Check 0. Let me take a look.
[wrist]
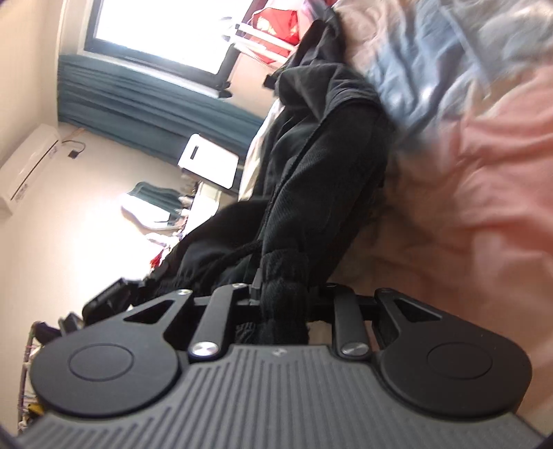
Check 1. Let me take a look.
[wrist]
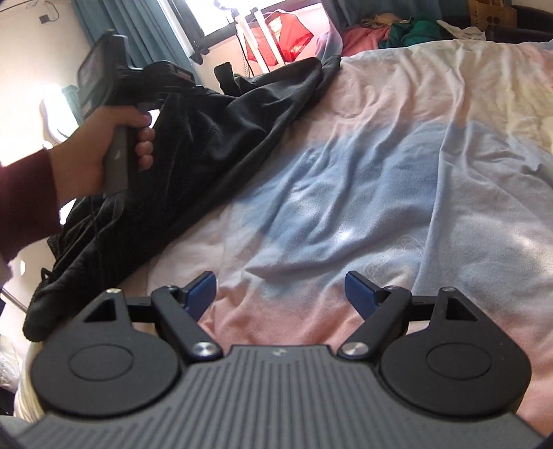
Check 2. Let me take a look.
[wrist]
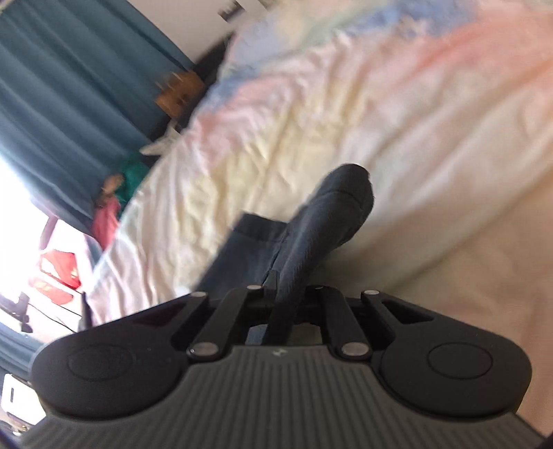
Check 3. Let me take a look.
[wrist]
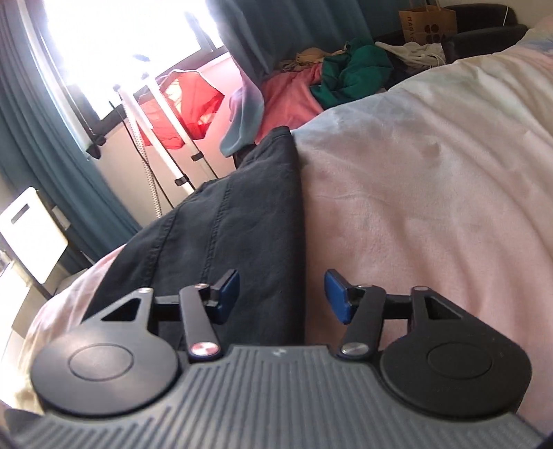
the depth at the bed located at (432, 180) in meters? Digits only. 0.194
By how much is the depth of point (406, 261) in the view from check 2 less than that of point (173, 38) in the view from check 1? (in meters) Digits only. 1.243
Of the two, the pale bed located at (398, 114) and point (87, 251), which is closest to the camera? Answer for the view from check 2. pale bed located at (398, 114)
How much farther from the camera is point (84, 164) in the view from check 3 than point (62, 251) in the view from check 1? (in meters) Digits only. 0.820
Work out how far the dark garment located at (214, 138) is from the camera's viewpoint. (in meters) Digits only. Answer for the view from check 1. 0.353
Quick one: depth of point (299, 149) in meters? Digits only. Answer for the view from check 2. 0.350
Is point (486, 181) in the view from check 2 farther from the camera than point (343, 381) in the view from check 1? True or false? True.
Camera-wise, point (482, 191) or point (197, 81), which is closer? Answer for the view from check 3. point (482, 191)
